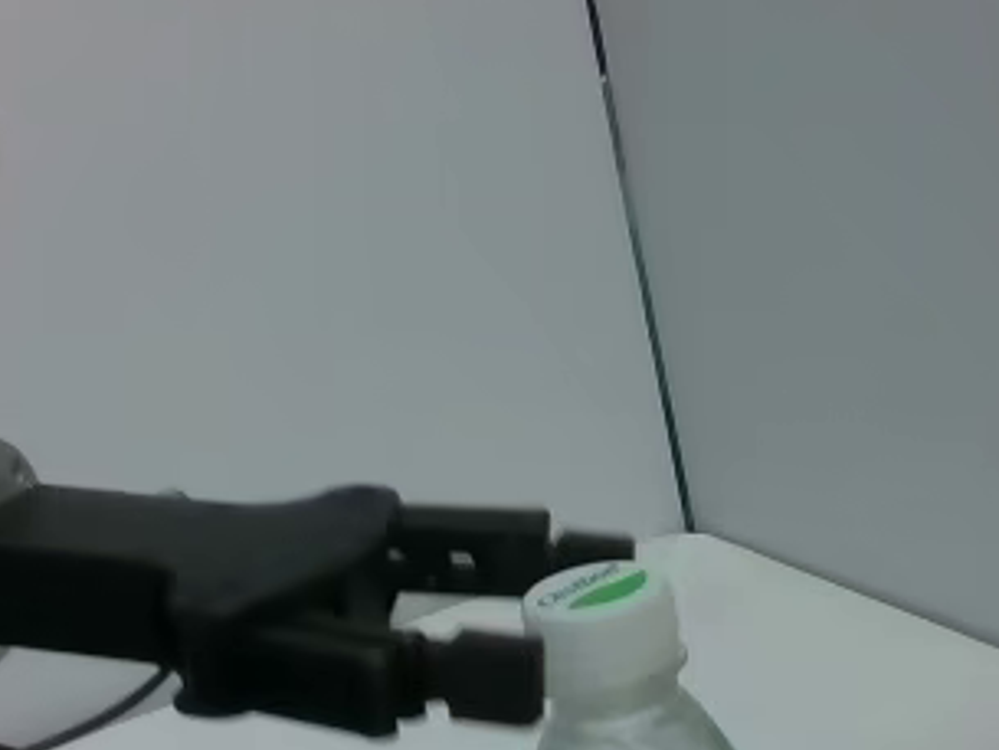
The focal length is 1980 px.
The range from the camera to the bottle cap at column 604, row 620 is 40.4 cm.
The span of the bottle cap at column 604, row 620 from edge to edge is 2.9 cm.
